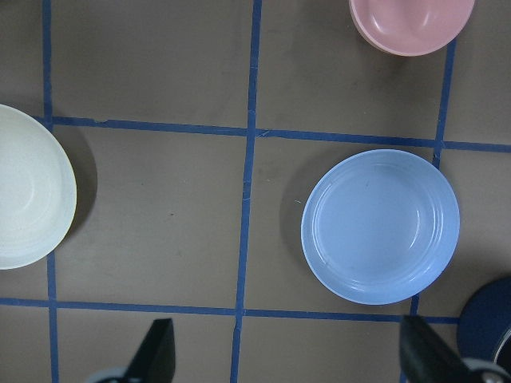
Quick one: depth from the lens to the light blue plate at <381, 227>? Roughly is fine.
It's roughly 19 inches from the lens.

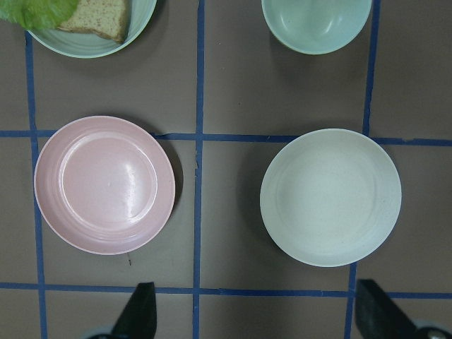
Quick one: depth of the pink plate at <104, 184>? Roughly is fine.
It's roughly 19 inches from the lens.

